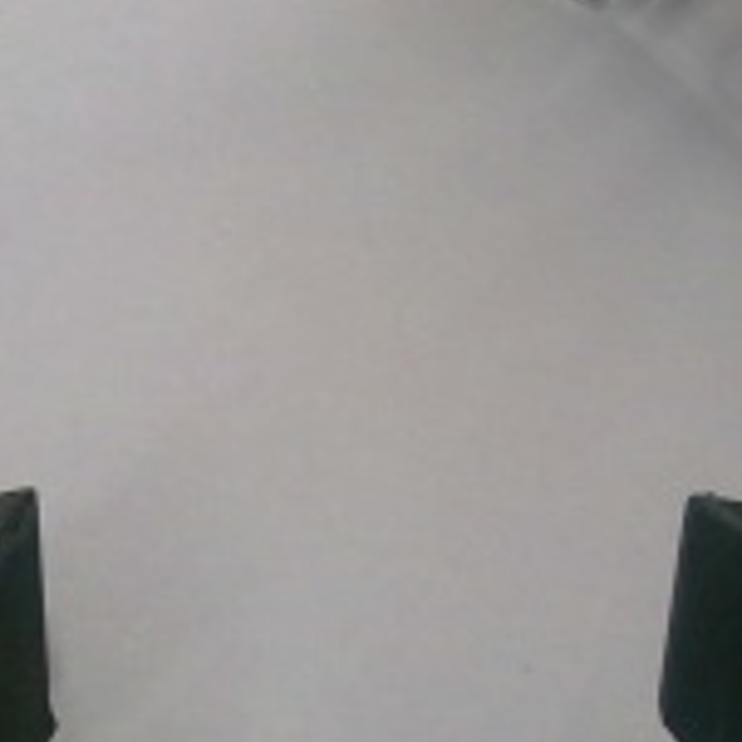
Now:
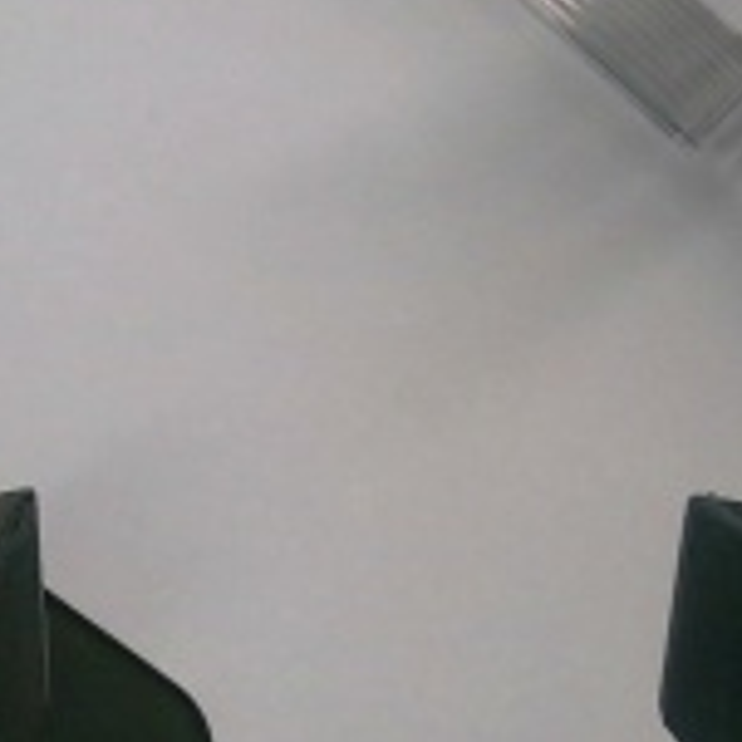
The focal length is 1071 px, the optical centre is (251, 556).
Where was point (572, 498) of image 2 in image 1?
[472, 375]
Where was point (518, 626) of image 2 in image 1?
[415, 509]
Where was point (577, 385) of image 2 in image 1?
[476, 260]
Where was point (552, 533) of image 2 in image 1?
[451, 412]
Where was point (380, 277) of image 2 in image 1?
[255, 164]
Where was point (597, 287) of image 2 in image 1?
[496, 158]
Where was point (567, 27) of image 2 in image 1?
out of view
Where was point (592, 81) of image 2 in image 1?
out of view
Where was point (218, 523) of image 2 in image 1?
[79, 426]
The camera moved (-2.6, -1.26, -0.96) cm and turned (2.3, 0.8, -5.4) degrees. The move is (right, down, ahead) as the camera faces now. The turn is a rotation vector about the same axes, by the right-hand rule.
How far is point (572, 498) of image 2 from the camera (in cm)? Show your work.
Match in image 1: (472, 375)
Lens distortion: small
Corrected for the turn = (472, 375) rotated by (-2.3, -0.8, 5.4) degrees = (469, 440)
Parallax in x = 469 − 572 = -103 px
Pixels from centre = 469 − 251 = 218 px
Depth = (focal length × move right − pixels from centre × move ahead) / parallax = (1071 × (-2.6) − 218 × (-0.96)) / (-103) = (-2784.6 − (-209.28)) / (-103) = -2575.32 / (-103) = 25.0 cm
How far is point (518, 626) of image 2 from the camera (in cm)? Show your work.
Match in image 1: (415, 509)
Lens distortion: small
Corrected for the turn = (415, 509) rotated by (-2.3, -0.8, 5.4) degrees = (401, 567)
Parallax in x = 401 − 518 = -117 px
Pixels from centre = 401 − 251 = 150 px
Depth = (focal length × move right − pixels from centre × move ahead) / parallax = (1071 × (-2.6) − 150 × (-0.96)) / (-117) = (-2784.6 − (-144)) / (-117) = -2640.6 / (-117) = 22.6 cm
